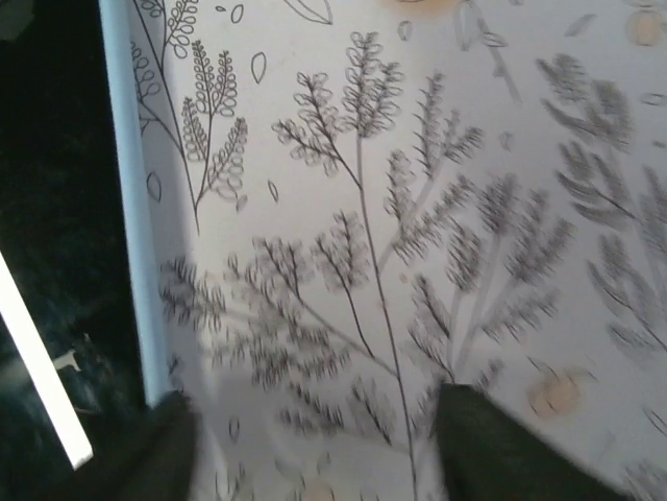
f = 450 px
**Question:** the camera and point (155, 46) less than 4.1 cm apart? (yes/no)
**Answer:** No

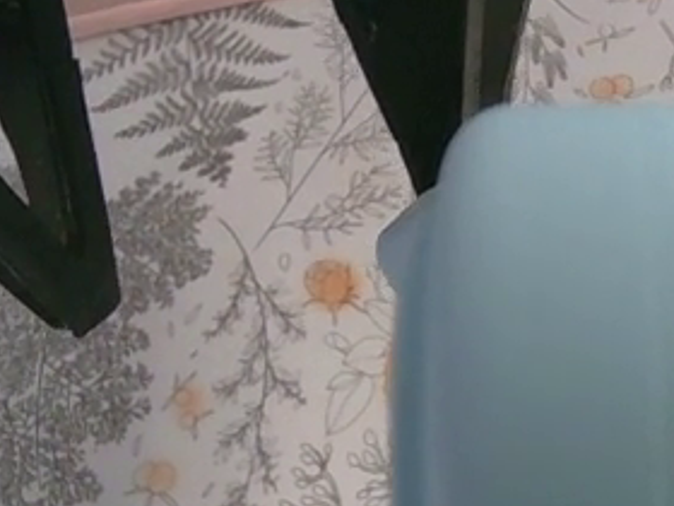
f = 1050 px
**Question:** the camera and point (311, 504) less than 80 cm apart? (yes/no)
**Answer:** Yes

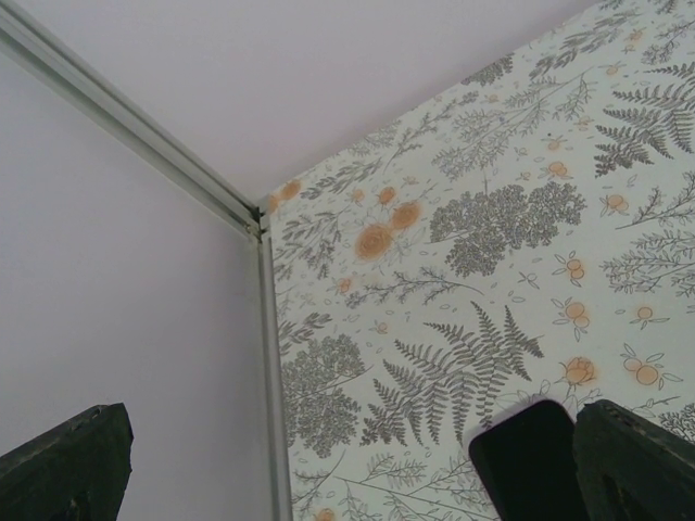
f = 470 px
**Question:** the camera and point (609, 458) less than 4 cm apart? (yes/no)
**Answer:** No

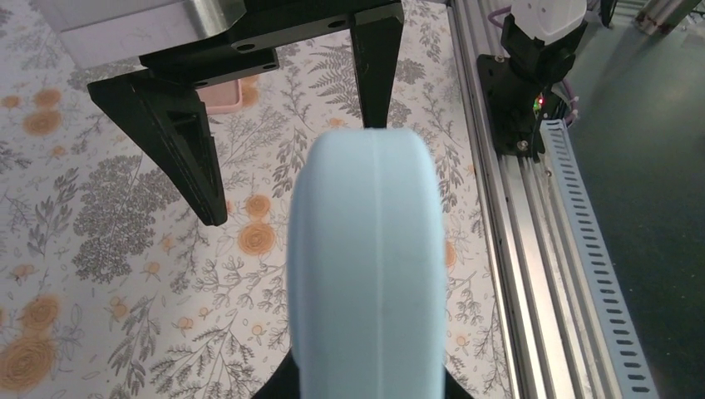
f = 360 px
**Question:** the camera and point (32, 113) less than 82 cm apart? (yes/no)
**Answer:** Yes

